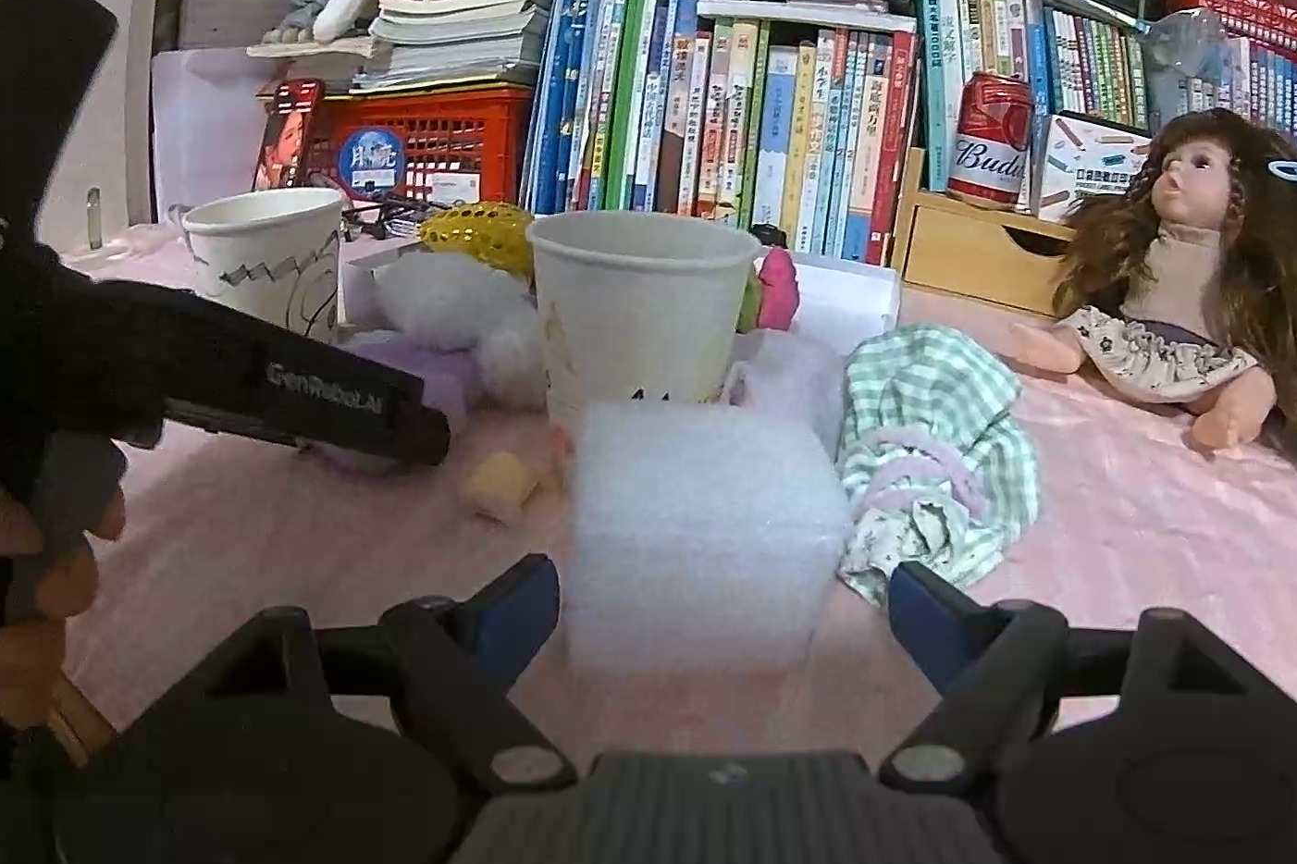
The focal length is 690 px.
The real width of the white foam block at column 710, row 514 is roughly 5.8 cm.
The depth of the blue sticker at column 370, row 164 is 65.7 cm.
